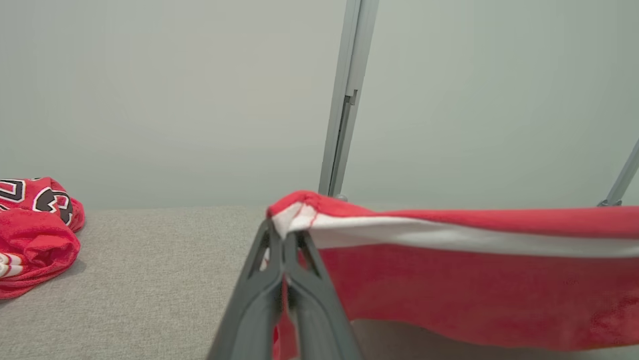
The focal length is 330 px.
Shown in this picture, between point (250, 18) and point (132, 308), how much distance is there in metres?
0.539

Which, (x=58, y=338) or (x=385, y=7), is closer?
(x=58, y=338)

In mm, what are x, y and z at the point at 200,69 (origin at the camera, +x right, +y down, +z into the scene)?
(-229, -211, 621)

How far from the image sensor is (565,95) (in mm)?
935

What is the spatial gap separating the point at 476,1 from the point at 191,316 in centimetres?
82.1

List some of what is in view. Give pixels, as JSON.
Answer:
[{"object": "garment", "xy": [497, 283]}]

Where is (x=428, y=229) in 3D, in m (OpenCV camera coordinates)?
(0.036, 0.017, 0.118)

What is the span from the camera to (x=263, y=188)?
772 mm

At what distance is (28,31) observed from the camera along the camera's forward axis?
503 mm

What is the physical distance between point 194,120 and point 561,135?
39.14 inches

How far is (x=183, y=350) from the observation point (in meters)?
0.232

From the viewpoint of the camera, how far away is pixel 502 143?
0.943m

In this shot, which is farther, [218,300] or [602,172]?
[602,172]

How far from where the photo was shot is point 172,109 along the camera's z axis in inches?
24.98

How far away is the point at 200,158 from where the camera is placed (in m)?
0.693

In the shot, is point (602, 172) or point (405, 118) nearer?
point (405, 118)

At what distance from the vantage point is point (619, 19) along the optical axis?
0.877m

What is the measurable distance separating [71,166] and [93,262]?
0.424m
